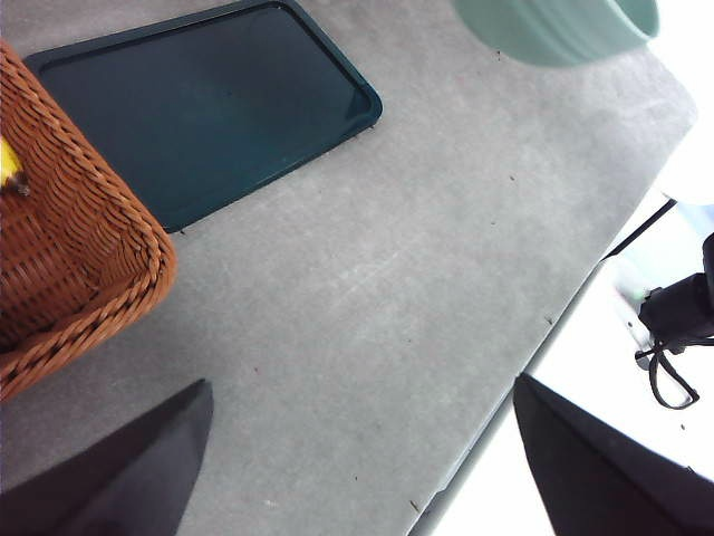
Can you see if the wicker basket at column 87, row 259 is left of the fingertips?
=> yes
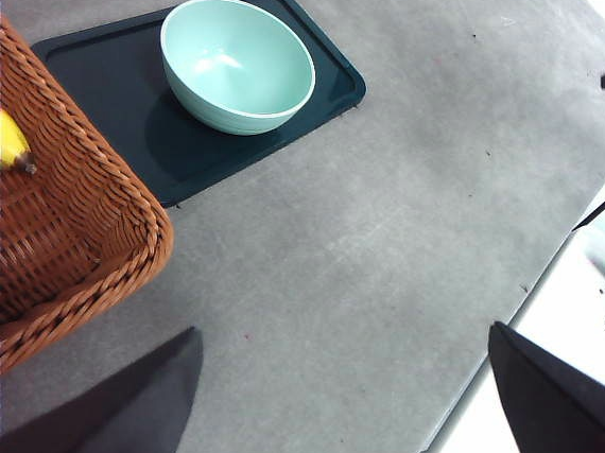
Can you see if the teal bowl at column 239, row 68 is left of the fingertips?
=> yes
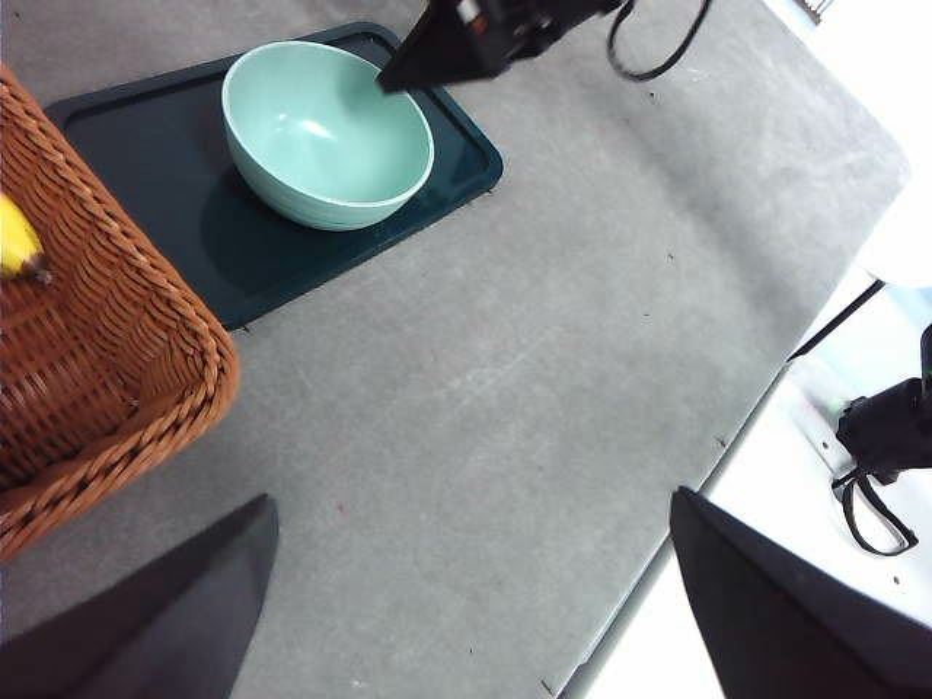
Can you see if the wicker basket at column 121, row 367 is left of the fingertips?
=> yes
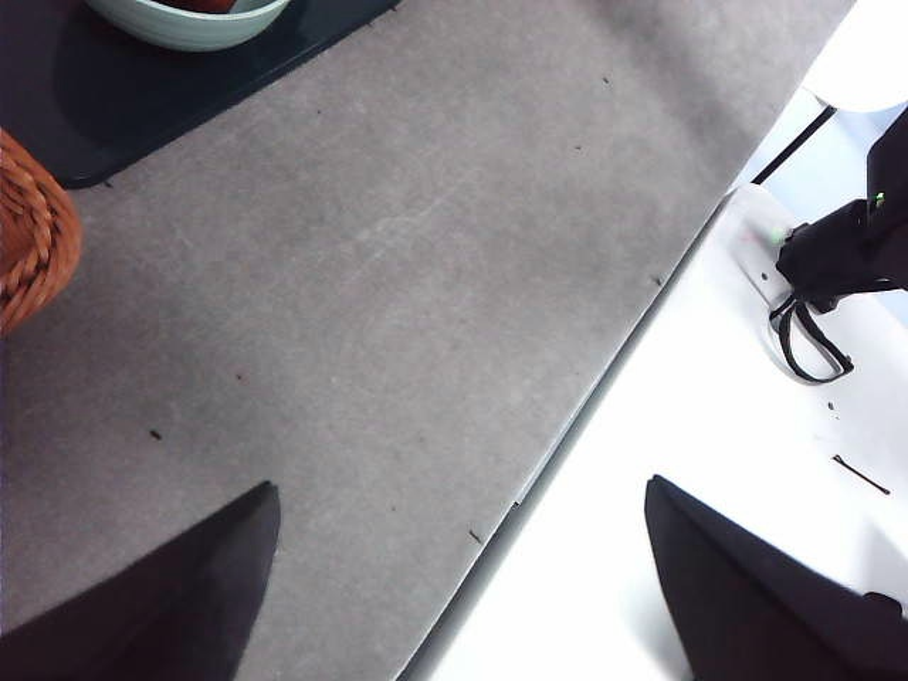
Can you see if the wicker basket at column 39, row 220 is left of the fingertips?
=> yes
